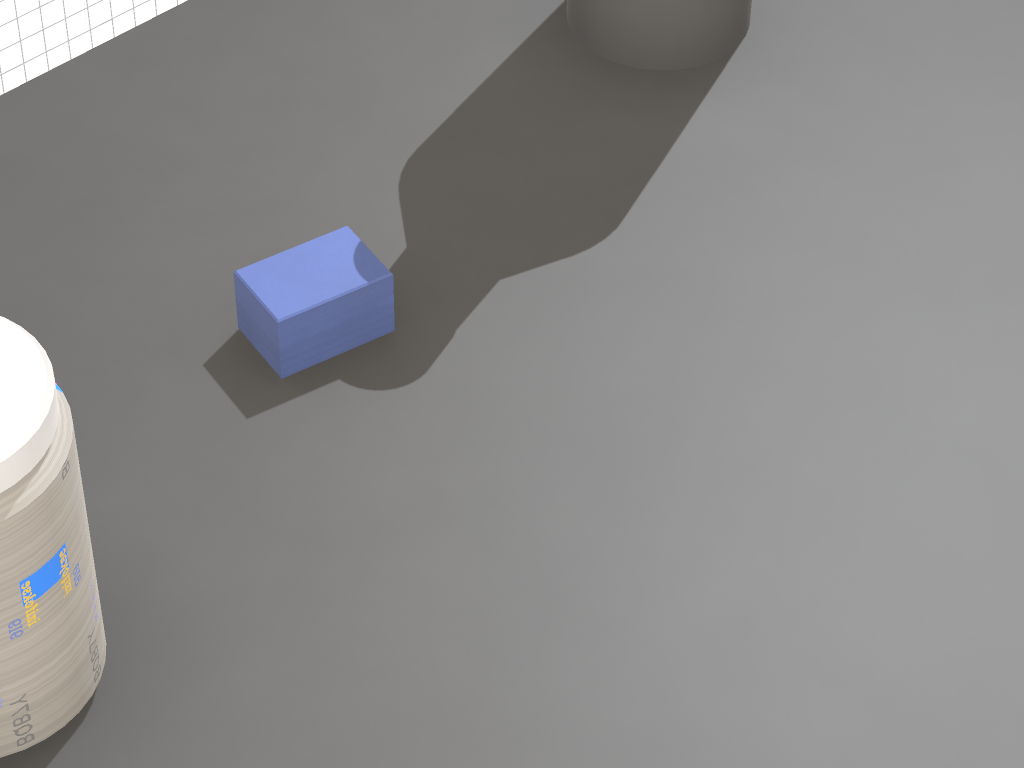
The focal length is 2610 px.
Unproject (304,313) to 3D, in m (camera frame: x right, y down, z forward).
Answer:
(-0.072, -0.024, 0.906)

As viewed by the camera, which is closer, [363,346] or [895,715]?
[895,715]

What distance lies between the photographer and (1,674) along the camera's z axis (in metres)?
0.768

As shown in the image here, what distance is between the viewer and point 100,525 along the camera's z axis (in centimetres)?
86.9

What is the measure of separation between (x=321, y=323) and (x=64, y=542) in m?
0.181

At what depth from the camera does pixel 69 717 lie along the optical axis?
2.628 feet

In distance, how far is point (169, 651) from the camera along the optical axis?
83.0 cm

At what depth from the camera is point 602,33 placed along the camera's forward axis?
1051 millimetres

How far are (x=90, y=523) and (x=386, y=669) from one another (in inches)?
4.66

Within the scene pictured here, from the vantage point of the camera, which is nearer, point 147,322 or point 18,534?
point 18,534

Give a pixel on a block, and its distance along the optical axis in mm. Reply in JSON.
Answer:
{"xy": [314, 301], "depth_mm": 908}

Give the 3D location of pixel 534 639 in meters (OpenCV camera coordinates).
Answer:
(0.007, 0.082, 0.835)

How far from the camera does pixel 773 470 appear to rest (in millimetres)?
891

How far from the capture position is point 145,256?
0.968 m

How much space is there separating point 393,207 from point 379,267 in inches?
2.85

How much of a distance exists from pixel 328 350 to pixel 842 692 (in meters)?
0.226

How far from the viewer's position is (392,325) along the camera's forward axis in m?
0.936

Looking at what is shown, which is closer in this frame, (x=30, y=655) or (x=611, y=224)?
(x=30, y=655)
